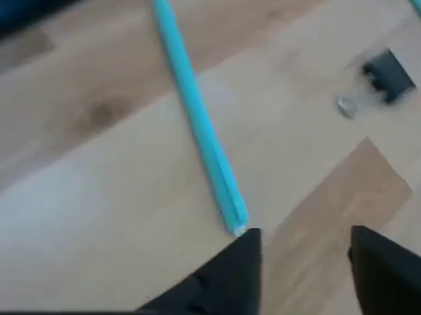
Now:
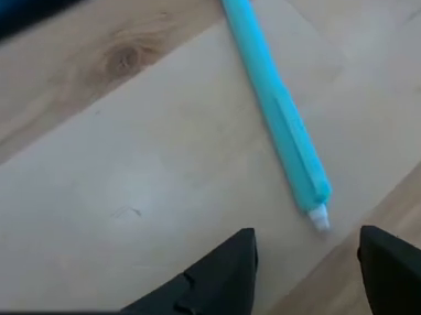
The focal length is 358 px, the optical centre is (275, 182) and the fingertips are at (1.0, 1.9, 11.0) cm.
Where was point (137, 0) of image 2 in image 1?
[111, 69]
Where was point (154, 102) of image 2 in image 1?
[126, 148]
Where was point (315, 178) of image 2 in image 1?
[237, 207]
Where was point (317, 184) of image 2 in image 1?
[238, 211]
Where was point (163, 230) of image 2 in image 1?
[129, 240]
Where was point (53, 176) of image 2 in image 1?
[46, 201]
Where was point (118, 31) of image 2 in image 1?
[97, 92]
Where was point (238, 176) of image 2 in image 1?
[183, 203]
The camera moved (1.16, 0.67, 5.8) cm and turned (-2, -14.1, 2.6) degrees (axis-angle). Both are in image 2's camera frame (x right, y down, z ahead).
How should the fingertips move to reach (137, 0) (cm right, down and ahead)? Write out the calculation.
In image 1: (111, 69)
Lens distortion: small
Corrected for the turn = (111, 69) rotated by (2, 14.1, -2.6) degrees = (203, 70)
Shift in y = 70 - 0 = 70 px
Pixels from centre = 70 - 182 = -112 px
Depth = (focal length * move down - pixels from centre * move ahead) / shift = (358 * 0.67 - (-112) * 5.8) / 70 = (239.86 - (-649.6)) / 70 = 889.46 / 70 = 12.7 cm
Right of the camera = (x - centre x) * depth / focal length = (137 - 275) * 12.7 / 358 = -4.9 cm
Down from the camera = (y - centre y) * depth / focal length = (0 - 182) * 12.7 / 358 = -6.5 cm
From the fingertips = (right, down, depth) - fingertips = (-4.9, -6.5, 12.7) - (1.0, 1.9, 11.0) = (-5.9, -8.4, 1.7) cm
If I closed now, would that point be between the fingertips? no
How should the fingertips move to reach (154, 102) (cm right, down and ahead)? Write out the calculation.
In image 1: (126, 148)
Lens distortion: small
Corrected for the turn = (126, 148) rotated by (2, 14.1, -2.6) degrees = (220, 142)
Shift in x = 220 - 154 = 66 px
Pixels from centre = 220 - 275 = -55 px
Depth = (focal length * move right - pixels from centre * move ahead) / shift = (358 * 1.16 - (-55) * 5.8) / 66 = (415.28 - (-319)) / 66 = 734.28 / 66 = 11.1 cm
Right of the camera = (x - centre x) * depth / focal length = (154 - 275) * 11.1 / 358 = -3.8 cm
Down from the camera = (y - centre y) * depth / focal length = (102 - 182) * 11.1 / 358 = -2.5 cm
From the fingertips = (right, down, depth) - fingertips = (-3.8, -2.5, 11.1) - (1.0, 1.9, 11.0) = (-4.8, -4.4, 0.1) cm
If I closed now, would that point be between the fingertips? no
